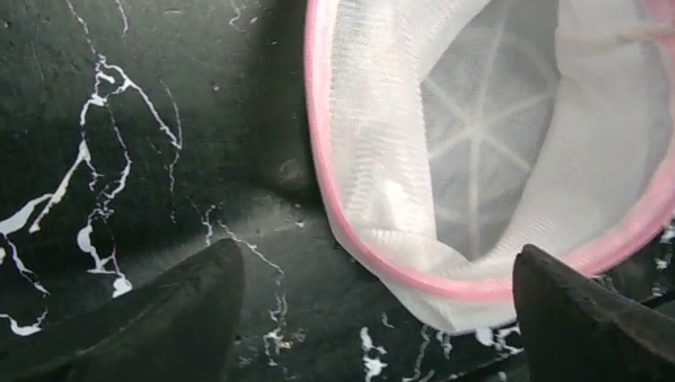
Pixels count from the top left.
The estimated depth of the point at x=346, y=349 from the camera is 26.4 centimetres.
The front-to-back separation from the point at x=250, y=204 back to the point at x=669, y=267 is 10.3 centimetres.
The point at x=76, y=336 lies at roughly 8.8 centimetres from the camera.
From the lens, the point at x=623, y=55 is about 22.5 centimetres away.
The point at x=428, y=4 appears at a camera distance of 22.4 centimetres.
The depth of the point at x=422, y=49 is 22.8 centimetres.
